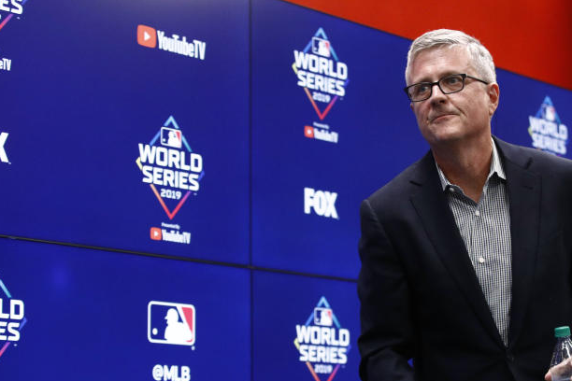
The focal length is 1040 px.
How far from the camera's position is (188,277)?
12.2 ft

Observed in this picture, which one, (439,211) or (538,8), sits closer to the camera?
(439,211)

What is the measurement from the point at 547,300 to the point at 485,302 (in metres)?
0.14

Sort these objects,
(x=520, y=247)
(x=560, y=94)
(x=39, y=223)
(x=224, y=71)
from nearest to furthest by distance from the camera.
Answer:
(x=520, y=247), (x=39, y=223), (x=224, y=71), (x=560, y=94)

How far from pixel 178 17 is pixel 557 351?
2147 millimetres

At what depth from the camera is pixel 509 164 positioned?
2.53 metres

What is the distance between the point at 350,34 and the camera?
4.49 meters

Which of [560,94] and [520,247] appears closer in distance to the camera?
[520,247]

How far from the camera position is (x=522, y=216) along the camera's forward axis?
8.05 ft

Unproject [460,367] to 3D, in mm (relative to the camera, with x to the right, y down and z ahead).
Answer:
(401, 407, 2376)

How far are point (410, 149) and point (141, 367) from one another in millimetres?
1692

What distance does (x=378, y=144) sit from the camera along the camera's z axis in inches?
177

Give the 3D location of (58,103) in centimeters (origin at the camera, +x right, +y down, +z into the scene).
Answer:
(-77, -29, 354)

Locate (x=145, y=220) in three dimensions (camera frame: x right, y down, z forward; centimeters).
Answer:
(-49, 11, 367)

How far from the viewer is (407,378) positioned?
235 cm

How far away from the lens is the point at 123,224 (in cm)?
361

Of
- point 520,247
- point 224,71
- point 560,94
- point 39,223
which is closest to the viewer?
point 520,247

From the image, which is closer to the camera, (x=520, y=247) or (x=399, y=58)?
(x=520, y=247)

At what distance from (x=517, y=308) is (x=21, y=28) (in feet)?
6.49

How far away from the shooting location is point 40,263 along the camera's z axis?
3382 mm

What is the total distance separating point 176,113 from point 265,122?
1.36 ft

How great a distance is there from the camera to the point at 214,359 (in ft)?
12.3

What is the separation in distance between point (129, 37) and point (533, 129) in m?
2.26
